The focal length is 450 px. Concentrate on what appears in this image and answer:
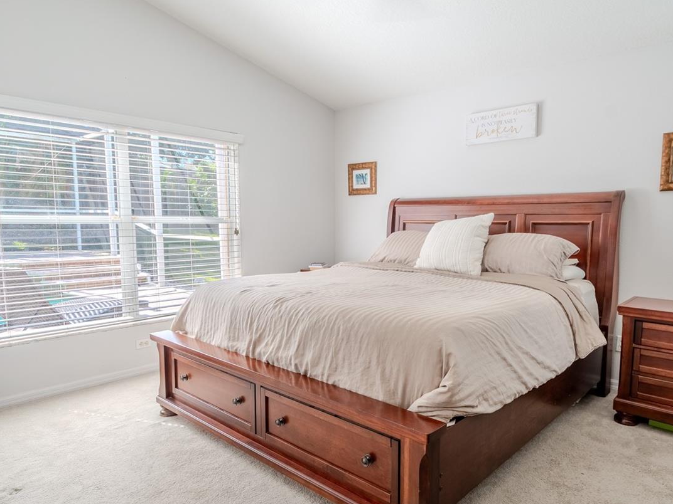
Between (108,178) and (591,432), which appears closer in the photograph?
(591,432)

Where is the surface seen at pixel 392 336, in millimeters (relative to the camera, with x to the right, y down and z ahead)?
(207, 315, 1651)

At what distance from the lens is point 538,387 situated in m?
2.09

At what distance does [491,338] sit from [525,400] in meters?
0.53

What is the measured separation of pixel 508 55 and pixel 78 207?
3.13 m

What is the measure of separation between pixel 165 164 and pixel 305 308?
2.15 metres

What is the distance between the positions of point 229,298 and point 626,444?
2.16 metres

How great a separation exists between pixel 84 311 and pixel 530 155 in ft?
11.1

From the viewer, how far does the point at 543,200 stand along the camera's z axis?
315 centimetres

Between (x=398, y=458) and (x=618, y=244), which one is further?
(x=618, y=244)

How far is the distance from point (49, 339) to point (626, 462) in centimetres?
338

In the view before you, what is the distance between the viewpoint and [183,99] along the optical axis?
356cm

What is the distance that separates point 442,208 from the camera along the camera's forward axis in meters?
3.69

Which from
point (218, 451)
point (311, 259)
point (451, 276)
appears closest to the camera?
point (218, 451)

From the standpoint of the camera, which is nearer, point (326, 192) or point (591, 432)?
point (591, 432)

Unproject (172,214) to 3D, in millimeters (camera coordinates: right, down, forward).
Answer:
(-1286, -295, 3590)

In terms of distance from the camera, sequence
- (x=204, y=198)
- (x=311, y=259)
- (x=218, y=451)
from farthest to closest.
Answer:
(x=311, y=259), (x=204, y=198), (x=218, y=451)

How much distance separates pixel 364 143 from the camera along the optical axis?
4.43 m

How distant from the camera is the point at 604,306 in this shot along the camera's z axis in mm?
2892

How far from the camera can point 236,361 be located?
214cm

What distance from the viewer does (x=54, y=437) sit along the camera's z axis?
94.3 inches

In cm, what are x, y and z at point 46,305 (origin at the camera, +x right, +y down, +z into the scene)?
(-189, 35, 299)

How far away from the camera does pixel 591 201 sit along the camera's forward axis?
2946 mm
